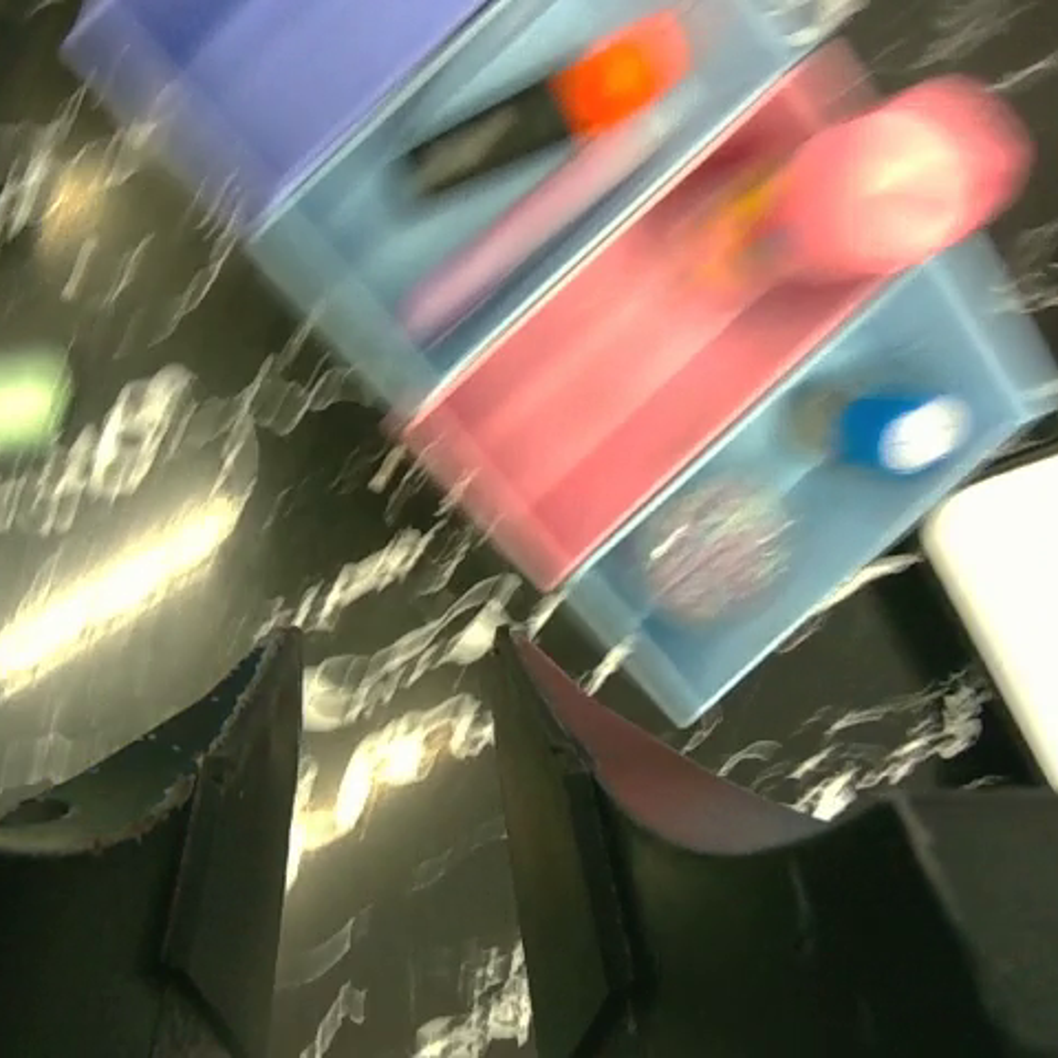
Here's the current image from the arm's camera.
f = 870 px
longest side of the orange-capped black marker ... 10.8 cm
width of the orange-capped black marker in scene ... 2.3 cm
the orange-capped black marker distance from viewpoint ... 31.5 cm
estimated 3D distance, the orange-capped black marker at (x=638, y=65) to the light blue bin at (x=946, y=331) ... 14.8 cm
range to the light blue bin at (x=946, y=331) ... 30.8 cm
